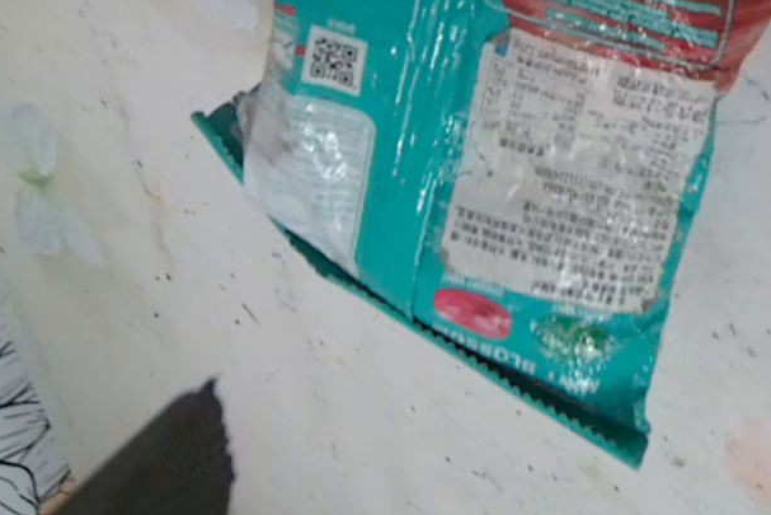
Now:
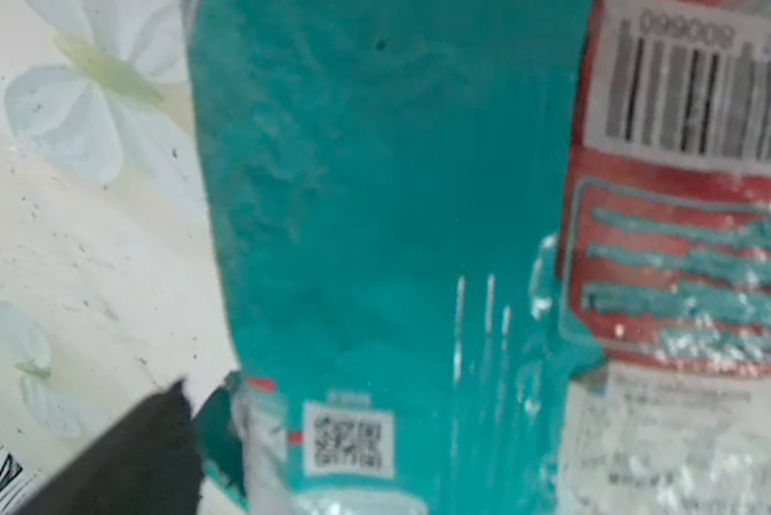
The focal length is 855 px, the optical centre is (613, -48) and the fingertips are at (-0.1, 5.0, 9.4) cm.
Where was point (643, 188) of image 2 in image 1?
out of view
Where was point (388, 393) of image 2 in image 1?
[366, 26]
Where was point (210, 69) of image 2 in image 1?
out of view
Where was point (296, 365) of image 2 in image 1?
out of view
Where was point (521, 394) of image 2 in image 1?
[451, 45]
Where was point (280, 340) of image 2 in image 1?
out of view
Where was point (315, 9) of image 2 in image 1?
out of view
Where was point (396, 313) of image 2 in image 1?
out of view
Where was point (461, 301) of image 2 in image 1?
out of view
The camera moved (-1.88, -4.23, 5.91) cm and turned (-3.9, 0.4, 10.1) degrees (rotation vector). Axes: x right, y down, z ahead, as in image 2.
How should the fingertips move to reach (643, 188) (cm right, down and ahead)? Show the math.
Match in image 1: out of view, so can't triangulate
Depth by eye ≈ 10.2 cm
Right of the camera ≈ 0.4 cm
Down from the camera ≈ 2.6 cm
From the fingertips = (right, down, depth) − fingertips = (0.4, 2.6, 10.2) − (-0.1, 5.0, 9.4) = (0.5, -2.4, 0.8) cm
Is that point where the fingertips would close? no
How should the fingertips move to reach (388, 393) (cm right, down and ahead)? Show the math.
Match in image 1: (366, 26)
Lens distortion: small
Without the rotation = (366, 26) rotated by (3.9, -0.4, -10.1) degrees = (373, 11)
Parallax in y = 11 − 393 = -382 px
Pixels from centre = 11 − (-48) = 59 px
Depth = (focal length × move down − pixels from centre × move ahead) / parallax = (855 × (-4.23) − 59 × 5.91) / (-382) = (-3616.65 − 348.69) / (-382) = -3965.34 / (-382) = 10.4 cm
Right of the camera ≈ -2.7 cm
Down from the camera ≈ 5.0 cm
From the fingertips = (right, down, depth) − fingertips = (-2.7, 5.0, 10.4) − (-0.1, 5.0, 9.4) = (-2.6, 0.0, 1.0) cm
Is that point where the fingertips would close? maybe
